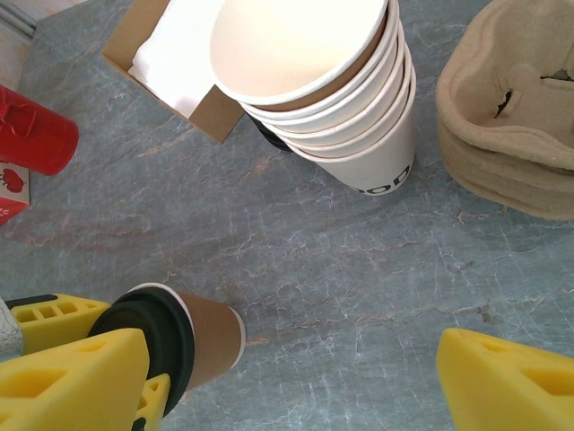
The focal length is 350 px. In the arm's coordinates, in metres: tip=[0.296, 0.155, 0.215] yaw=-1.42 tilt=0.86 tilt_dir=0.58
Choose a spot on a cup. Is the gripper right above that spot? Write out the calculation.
Cup: pixel (194, 334)
Spot straight below the gripper: (405, 332)
Gap right in the picture: about -0.127 m
Gap up in the picture: about -0.001 m
Picture right, in the arm's axes = (cos(yaw), sin(yaw)) = (cos(-1.42), sin(-1.42)) = (0.150, -0.989)
Picture up, in the arm's axes = (-sin(yaw), cos(yaw)) = (0.989, 0.150)
Move = gap right * picture right + gap up * picture up = -0.127 * (0.150, -0.989) + (-0.001) * (0.989, 0.150) = (-0.020, 0.125) m
New position = tip + move = (0.296, 0.155) + (-0.020, 0.125) = (0.276, 0.280) m
Length of the move = sqrt((-0.020)^2 + 0.125^2) = 0.127 m
Lined up (within 0.02 m)? 0.127 >= 0.02, so no
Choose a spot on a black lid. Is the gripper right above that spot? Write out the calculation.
Black lid: pixel (150, 310)
Spot straight below the gripper: (405, 332)
Gap right in the picture: about -0.146 m
Gap up in the picture: about 0.014 m
Picture right, in the arm's axes = (cos(yaw), sin(yaw)) = (cos(-1.42), sin(-1.42)) = (0.150, -0.989)
Picture up, in the arm's axes = (-sin(yaw), cos(yaw)) = (0.989, 0.150)
Move = gap right * picture right + gap up * picture up = -0.146 * (0.150, -0.989) + 0.014 * (0.989, 0.150) = (-0.008, 0.146) m
New position = tip + move = (0.296, 0.155) + (-0.008, 0.146) = (0.288, 0.301) m
Length of the move = sqrt((-0.008)^2 + 0.146^2) = 0.146 m
Lined up (within 0.02 m)? 0.146 >= 0.02, so no
